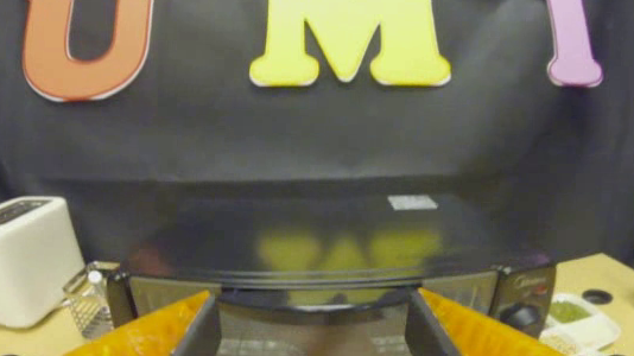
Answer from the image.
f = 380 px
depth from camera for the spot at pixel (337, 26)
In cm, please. 59.6
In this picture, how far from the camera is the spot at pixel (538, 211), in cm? 67.8
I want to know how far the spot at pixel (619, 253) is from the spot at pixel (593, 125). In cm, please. 39.7
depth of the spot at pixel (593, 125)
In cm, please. 64.7
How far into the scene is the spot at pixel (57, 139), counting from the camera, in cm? 57.8
